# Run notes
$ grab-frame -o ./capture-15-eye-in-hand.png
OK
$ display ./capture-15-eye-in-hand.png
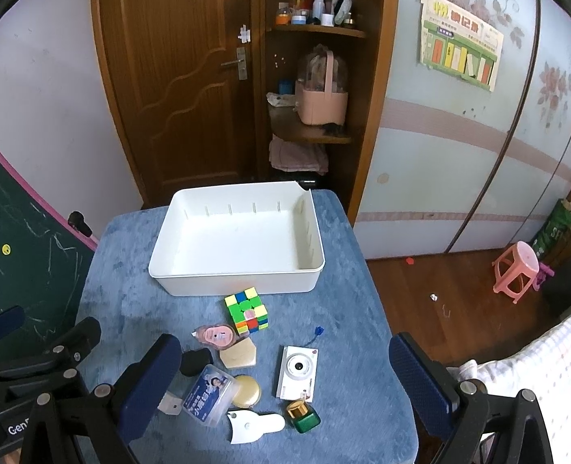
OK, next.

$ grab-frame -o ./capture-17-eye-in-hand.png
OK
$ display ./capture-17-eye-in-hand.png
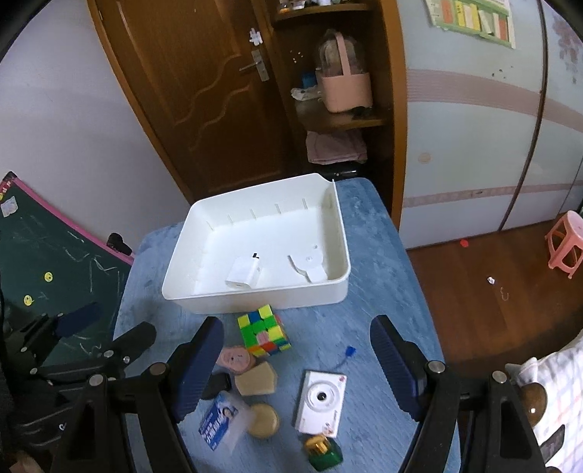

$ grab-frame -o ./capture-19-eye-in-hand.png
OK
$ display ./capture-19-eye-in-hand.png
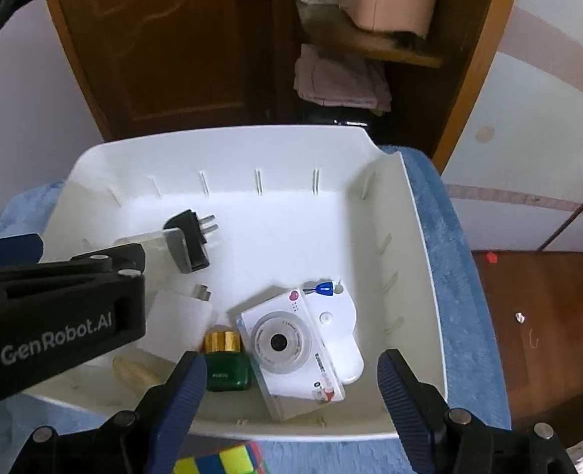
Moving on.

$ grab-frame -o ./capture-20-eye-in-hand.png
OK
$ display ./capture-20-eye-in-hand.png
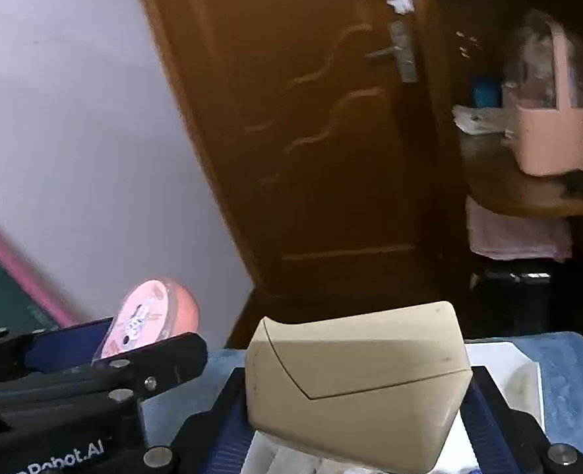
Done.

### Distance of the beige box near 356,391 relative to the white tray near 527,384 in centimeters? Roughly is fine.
38 cm

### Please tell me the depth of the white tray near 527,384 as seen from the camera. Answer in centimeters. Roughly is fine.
36 cm

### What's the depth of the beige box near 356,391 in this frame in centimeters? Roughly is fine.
9 cm

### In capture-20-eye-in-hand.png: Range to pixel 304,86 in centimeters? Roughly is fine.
122 cm

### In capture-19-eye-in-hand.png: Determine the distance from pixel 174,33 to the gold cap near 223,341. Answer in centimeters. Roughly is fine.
115 cm

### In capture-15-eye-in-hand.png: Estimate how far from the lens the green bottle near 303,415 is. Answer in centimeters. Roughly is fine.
27 cm

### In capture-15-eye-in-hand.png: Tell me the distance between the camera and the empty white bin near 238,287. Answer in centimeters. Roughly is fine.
42 cm

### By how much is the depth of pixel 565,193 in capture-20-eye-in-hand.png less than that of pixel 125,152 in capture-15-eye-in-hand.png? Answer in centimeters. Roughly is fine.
64 cm

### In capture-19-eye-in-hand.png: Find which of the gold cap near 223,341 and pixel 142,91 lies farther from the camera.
pixel 142,91

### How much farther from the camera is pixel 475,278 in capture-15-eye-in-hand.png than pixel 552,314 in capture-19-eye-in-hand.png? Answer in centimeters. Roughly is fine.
35 cm

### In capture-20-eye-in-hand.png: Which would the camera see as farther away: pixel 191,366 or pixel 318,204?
pixel 318,204

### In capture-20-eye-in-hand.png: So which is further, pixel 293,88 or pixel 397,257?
pixel 397,257

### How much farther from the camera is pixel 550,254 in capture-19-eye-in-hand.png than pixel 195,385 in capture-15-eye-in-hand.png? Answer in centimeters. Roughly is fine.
76 cm

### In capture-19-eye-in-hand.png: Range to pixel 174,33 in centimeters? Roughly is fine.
90 cm

